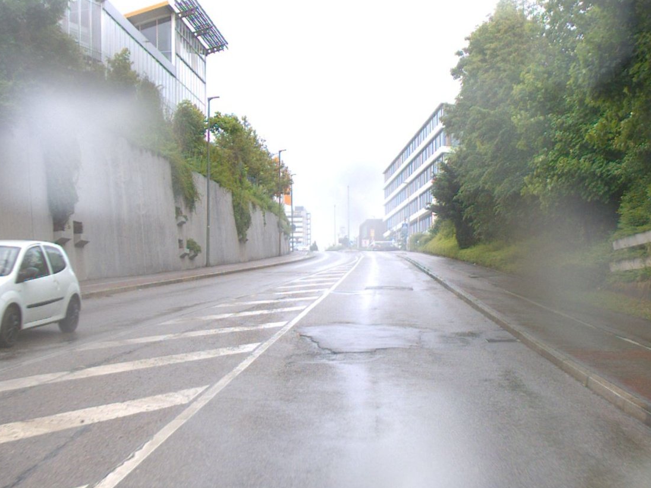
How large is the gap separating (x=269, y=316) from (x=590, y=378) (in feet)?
29.8

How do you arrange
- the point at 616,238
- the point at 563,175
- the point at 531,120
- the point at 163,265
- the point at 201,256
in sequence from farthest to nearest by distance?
1. the point at 201,256
2. the point at 163,265
3. the point at 531,120
4. the point at 563,175
5. the point at 616,238

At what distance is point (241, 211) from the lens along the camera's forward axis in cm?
5781

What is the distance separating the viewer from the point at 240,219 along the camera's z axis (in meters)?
57.6

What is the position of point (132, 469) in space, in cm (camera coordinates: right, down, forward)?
(-131, 146, 656)

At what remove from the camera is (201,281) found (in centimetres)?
3416

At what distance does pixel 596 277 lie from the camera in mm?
27392

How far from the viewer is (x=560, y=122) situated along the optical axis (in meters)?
31.6

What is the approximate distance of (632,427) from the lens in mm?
8031

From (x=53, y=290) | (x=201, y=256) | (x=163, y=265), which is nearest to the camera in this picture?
(x=53, y=290)

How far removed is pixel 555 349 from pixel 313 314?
24.6 feet

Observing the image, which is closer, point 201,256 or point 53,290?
point 53,290

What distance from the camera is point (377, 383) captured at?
34.2ft

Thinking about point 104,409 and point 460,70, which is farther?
point 460,70

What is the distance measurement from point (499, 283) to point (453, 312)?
9789 mm

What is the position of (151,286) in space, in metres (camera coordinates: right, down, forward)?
(-5.31, 1.26, 29.55)

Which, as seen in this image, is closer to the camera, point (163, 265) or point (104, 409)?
point (104, 409)

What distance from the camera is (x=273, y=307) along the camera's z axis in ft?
69.3

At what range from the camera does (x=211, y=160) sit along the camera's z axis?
51336 mm

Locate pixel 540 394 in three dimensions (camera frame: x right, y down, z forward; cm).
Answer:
(219, 147, 971)

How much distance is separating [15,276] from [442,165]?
53.1 metres

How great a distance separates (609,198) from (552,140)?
471 cm

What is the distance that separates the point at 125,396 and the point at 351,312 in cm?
1086
